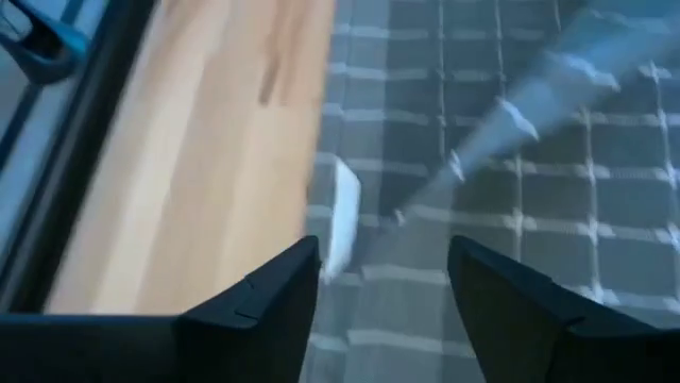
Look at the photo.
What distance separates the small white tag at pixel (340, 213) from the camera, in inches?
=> 7
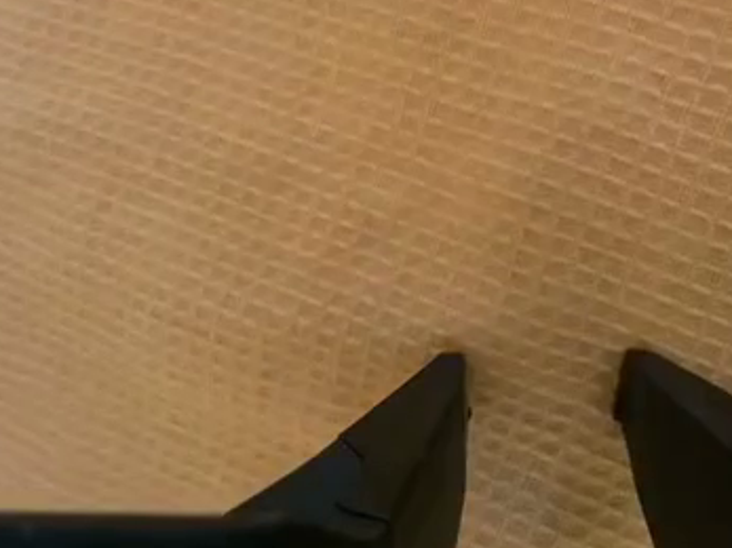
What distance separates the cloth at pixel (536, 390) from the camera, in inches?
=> 4
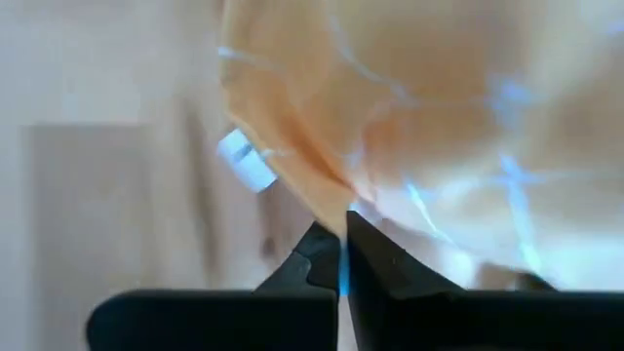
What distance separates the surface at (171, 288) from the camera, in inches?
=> 5
